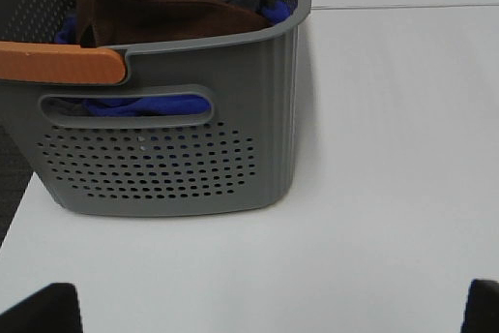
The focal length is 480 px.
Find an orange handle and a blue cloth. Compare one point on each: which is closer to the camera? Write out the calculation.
Orange handle: pixel (44, 63), depth ≈ 30.4 cm
Blue cloth: pixel (144, 105), depth ≈ 39.1 cm
Compare the depths: 30.4 < 39.1
Closer: orange handle
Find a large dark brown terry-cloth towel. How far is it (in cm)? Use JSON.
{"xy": [163, 6], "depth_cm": 47.0}
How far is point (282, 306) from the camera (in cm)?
39.6
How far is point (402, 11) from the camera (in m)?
0.69
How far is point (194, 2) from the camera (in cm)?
48.0
